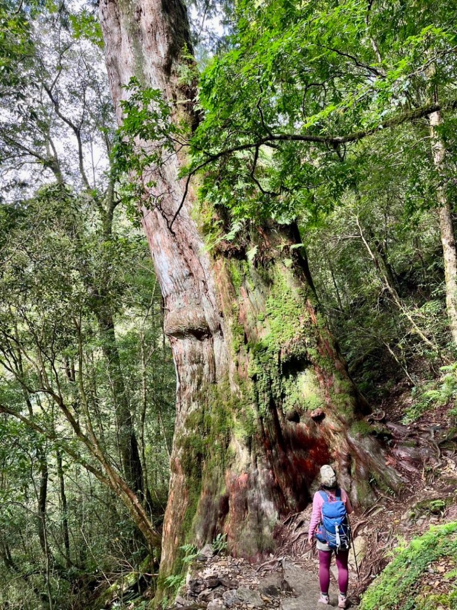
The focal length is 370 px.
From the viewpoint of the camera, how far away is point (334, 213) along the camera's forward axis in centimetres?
834

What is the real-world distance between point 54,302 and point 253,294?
3512 mm

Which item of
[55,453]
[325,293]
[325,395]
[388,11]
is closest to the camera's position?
[388,11]

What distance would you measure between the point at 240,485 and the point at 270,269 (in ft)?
9.31

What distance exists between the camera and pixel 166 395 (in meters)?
10.0

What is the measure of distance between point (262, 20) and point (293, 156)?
1.46 m

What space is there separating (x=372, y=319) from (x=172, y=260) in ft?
18.5

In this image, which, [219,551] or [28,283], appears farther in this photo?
[28,283]

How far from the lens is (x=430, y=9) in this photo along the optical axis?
13.1 feet

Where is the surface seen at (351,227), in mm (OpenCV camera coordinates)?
(2902, -1838, 8797)

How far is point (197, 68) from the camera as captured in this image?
5.55 metres

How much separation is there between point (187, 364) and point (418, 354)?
4692mm

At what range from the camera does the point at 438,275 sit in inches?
374

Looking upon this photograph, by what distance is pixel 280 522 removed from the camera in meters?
4.23

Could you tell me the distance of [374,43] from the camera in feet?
22.3

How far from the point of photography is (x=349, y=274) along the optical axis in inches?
437

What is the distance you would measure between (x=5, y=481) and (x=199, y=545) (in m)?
6.53

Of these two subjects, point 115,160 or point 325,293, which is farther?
point 325,293

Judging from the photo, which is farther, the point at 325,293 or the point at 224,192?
the point at 325,293

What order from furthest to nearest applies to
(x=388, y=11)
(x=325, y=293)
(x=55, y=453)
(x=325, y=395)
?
(x=325, y=293) → (x=55, y=453) → (x=325, y=395) → (x=388, y=11)

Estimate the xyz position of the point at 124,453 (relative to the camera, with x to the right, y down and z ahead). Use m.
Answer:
(-2.56, 3.66, 9.17)

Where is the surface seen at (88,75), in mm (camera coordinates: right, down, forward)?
(-5145, -8440, 13672)

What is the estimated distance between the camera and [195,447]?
485 cm
